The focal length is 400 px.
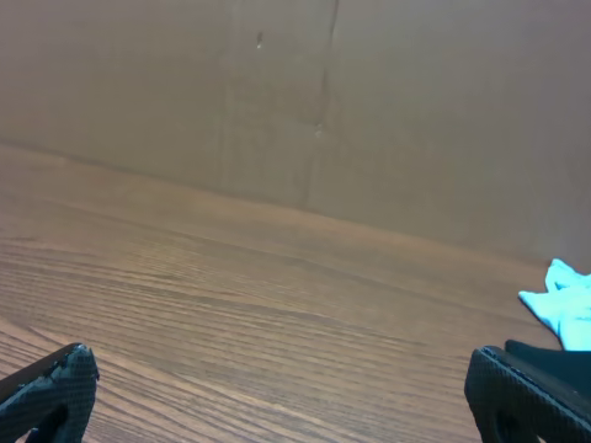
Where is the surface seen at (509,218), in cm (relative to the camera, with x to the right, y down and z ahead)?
(30.7, -0.5, 58.4)

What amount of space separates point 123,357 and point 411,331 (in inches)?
10.80

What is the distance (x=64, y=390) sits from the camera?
0.263 ft

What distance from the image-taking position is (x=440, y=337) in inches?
16.12

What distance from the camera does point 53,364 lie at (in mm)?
77

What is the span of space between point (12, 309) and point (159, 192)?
1.023 ft

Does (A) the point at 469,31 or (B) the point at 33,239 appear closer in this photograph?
(B) the point at 33,239

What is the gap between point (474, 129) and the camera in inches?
21.48

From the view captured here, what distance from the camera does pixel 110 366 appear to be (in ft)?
1.025

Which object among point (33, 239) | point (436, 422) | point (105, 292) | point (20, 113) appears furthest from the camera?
point (20, 113)

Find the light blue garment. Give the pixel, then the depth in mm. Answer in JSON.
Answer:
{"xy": [574, 302], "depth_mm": 484}

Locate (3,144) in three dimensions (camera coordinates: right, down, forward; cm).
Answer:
(-55.2, -14.5, 72.6)

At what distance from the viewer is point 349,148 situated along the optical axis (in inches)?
23.35

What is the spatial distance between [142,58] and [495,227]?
59.1 cm

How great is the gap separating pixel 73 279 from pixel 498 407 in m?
0.418

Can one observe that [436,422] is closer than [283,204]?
Yes

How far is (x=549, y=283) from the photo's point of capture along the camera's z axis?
53.5 centimetres

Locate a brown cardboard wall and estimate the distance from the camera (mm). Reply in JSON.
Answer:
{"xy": [261, 99], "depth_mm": 592}

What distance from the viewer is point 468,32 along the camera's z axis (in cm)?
50.1
